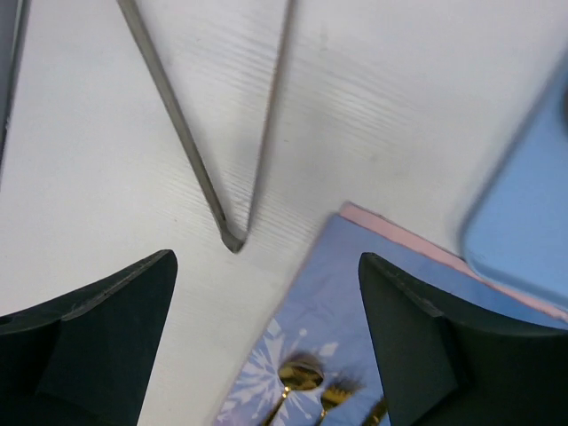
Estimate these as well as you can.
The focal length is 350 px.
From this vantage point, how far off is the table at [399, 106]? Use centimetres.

24.1 cm

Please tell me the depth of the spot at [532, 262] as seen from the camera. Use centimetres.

27.2 cm

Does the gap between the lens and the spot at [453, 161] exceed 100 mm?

yes

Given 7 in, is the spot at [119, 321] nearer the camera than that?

yes

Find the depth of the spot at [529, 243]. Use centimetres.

26.7 cm

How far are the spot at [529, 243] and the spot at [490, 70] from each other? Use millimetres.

135 mm

